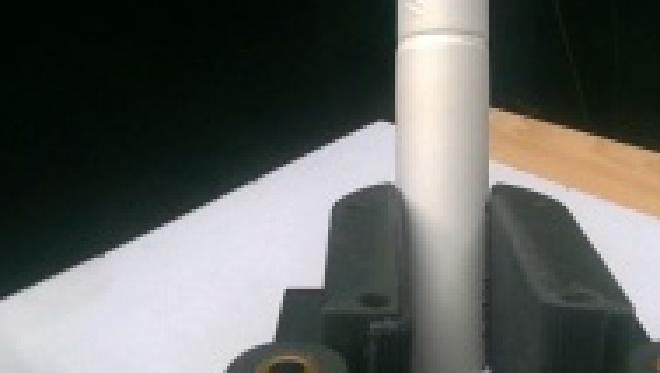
please estimate depth for the surface at (x=134, y=71)
(Unit: cm) Round it.
102 centimetres

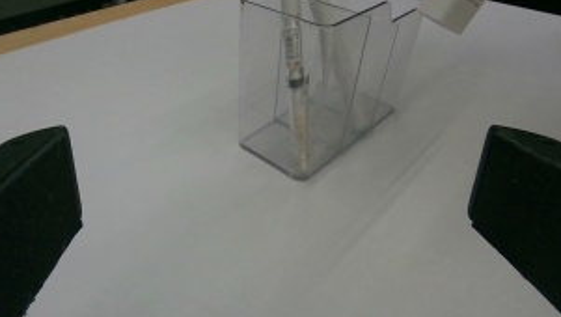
please estimate depth for the holder at (x=317, y=75)
(Unit: cm) Round it.
21 centimetres

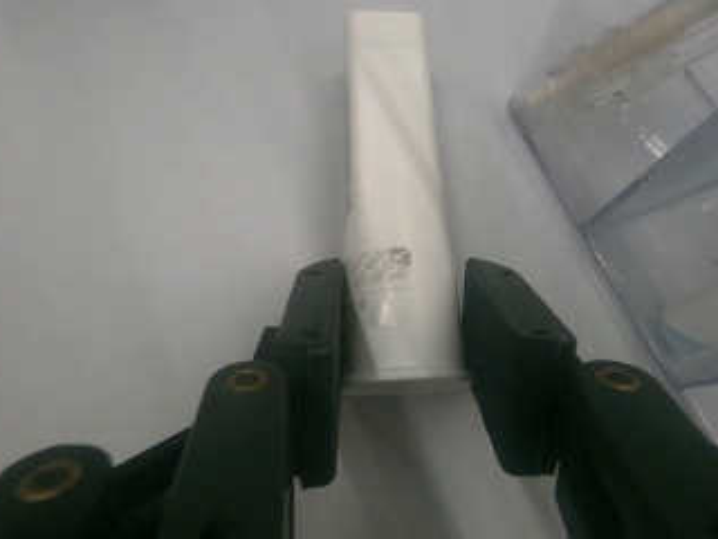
please estimate depth for the white tube at (x=389, y=169)
(Unit: cm) Round it.
10 centimetres

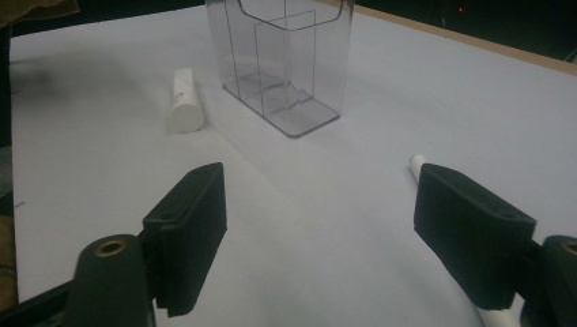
please estimate depth for the short white cylinder at (x=184, y=101)
(Unit: cm) Round it.
24 centimetres

